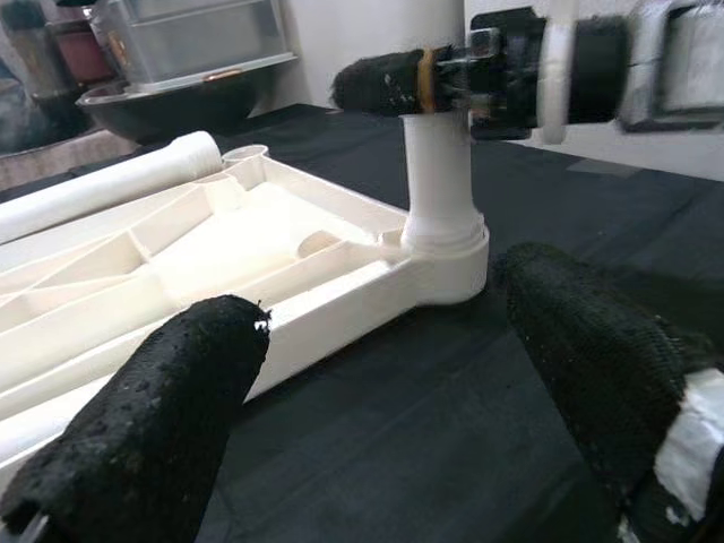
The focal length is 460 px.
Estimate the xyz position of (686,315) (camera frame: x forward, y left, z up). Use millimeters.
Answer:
(251, -185, -21)

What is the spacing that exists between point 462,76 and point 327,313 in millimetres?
135

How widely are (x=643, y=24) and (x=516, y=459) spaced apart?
17.6 centimetres

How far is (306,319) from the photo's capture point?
0.246 meters

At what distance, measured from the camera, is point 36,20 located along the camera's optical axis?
971 mm

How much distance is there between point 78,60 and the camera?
3.399 feet

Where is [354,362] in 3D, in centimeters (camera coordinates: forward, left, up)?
(26.0, 0.0, -4.9)

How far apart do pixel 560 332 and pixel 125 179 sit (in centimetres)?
45.3

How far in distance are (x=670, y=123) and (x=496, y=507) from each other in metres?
0.161

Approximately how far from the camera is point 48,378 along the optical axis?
0.220m

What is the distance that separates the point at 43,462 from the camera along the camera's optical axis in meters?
0.057

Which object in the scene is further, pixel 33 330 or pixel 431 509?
pixel 33 330

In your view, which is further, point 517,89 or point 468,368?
point 468,368

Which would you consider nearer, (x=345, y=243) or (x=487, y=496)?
(x=487, y=496)

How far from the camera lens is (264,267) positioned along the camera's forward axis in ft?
1.060

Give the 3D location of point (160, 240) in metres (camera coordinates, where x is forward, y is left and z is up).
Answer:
(0.394, 0.165, 0.030)

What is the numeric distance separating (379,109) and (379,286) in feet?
0.316

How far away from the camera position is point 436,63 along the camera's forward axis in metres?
0.204

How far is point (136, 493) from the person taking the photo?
57 mm

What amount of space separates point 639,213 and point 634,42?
0.225 m

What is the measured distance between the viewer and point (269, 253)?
0.342m

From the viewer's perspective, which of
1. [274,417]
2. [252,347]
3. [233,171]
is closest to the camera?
[252,347]

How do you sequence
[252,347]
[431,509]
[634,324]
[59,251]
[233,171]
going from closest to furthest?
[634,324]
[252,347]
[431,509]
[59,251]
[233,171]
